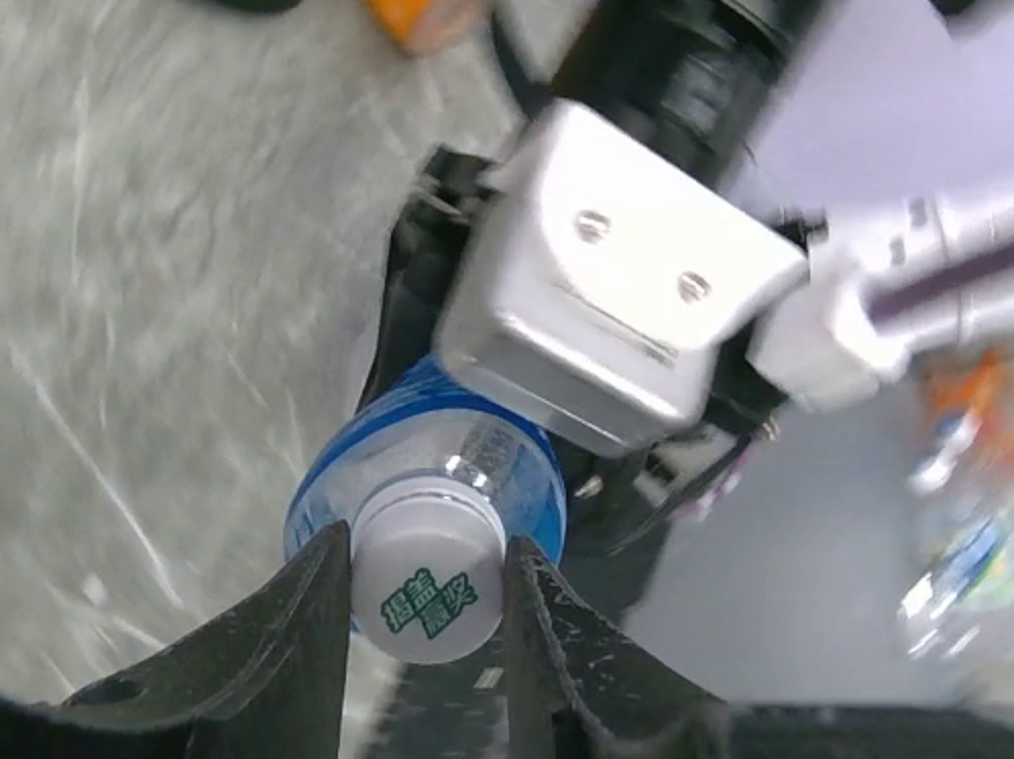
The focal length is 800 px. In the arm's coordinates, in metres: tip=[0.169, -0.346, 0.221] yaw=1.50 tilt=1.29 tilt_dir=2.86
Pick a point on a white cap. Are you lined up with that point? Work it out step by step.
White cap: pixel (424, 534)
Where the gripper would land if lowered straight down: (434, 547)
Error right in the image ≈ -0.008 m
Error up in the image ≈ 0.000 m
Image right, in the arm's axes = (cos(yaw), sin(yaw)) = (cos(1.50), sin(1.50)) = (0.071, 0.997)
Image up, in the arm's axes = (-sin(yaw), cos(yaw)) = (-0.997, 0.071)
Move = error right · image right + error up · image up = -0.008 · (0.071, 0.997) + 0.000 · (-0.997, 0.071) = (-0.001, -0.008) m
Goal = tip + move = (0.169, -0.346) + (-0.001, -0.008) = (0.168, -0.354) m
Length of the move = √((-0.001)² + (-0.008)²) = 0.008 m
Lined up (within 0.02 m)? 0.008 < 0.02, so yes
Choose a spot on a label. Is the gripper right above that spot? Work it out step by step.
Label: pixel (420, 601)
Where the gripper would land if lowered straight down: (434, 547)
Error right in the image ≈ -0.004 m
Error up in the image ≈ -0.010 m
Image right, in the arm's axes = (cos(yaw), sin(yaw)) = (cos(1.50), sin(1.50)) = (0.071, 0.997)
Image up, in the arm's axes = (-sin(yaw), cos(yaw)) = (-0.997, 0.071)
Move = error right · image right + error up · image up = -0.004 · (0.071, 0.997) + (-0.010) · (-0.997, 0.071) = (0.010, -0.005) m
Goal = tip + move = (0.169, -0.346) + (0.010, -0.005) = (0.179, -0.351) m
Length of the move = √(0.010² + (-0.005)²) = 0.011 m
Lined up (within 0.02 m)? 0.011 < 0.02, so yes
